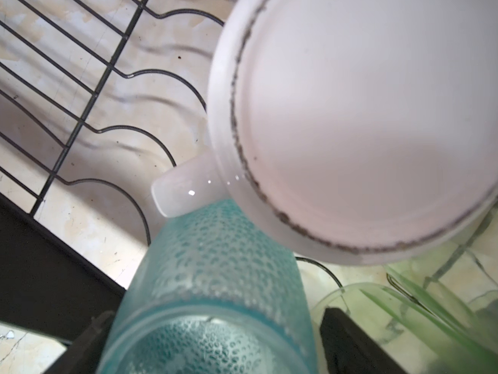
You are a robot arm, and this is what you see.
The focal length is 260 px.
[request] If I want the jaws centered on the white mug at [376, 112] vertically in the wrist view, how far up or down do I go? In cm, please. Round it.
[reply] Up 7 centimeters.
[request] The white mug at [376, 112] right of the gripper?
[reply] Yes.
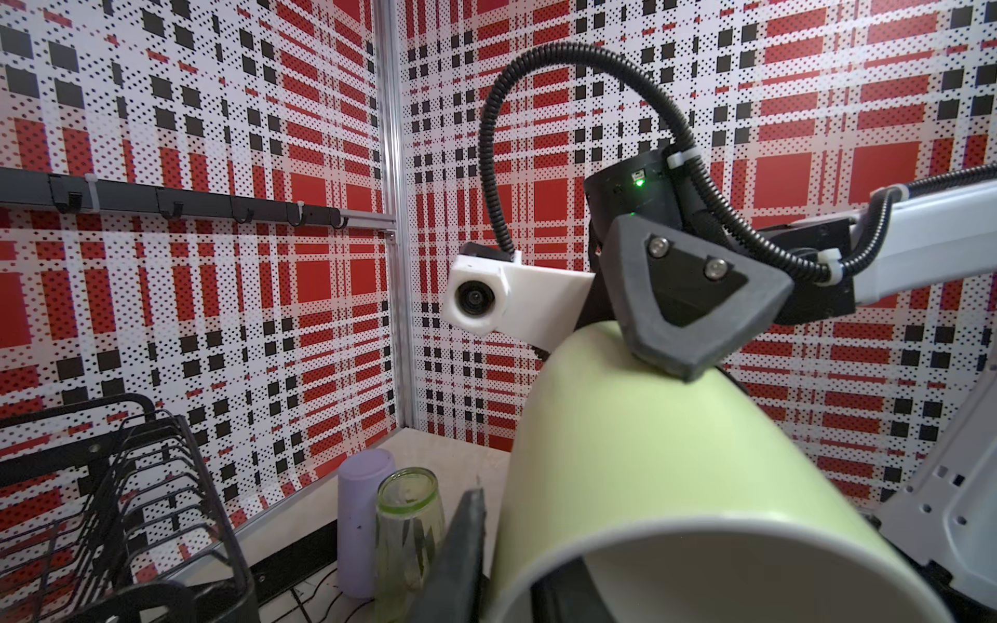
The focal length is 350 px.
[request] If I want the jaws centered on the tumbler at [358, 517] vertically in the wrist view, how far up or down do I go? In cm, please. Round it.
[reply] Down 28 centimeters.
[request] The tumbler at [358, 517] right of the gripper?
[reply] No.
